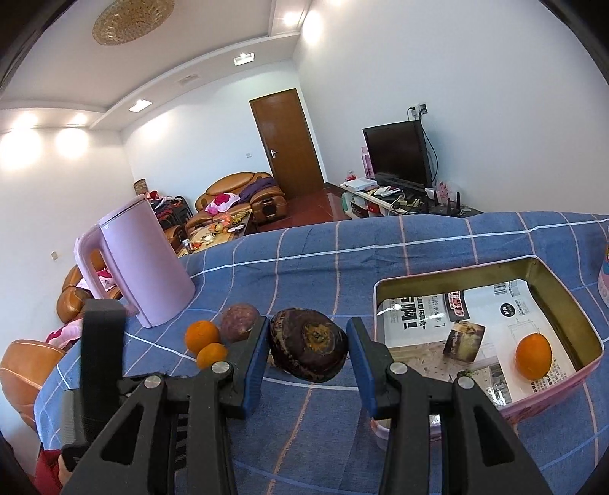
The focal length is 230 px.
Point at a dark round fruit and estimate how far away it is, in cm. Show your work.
Location: (307, 344)
Endpoints: (268, 333), (346, 355)
Size in the image = sqrt((346 - 268)**2 + (355 - 333)**2) = 81 px
True size ~ 3.9 cm
Depth = focal length * true size / size in the image = 230 * 3.9 / 81 = 11.1 cm
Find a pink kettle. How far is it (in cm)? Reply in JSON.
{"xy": [155, 284], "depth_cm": 33.8}
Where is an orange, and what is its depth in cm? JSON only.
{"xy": [214, 353], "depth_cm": 22.3}
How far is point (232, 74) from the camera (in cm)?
315.2
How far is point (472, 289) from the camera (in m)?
0.211
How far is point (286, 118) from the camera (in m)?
3.723
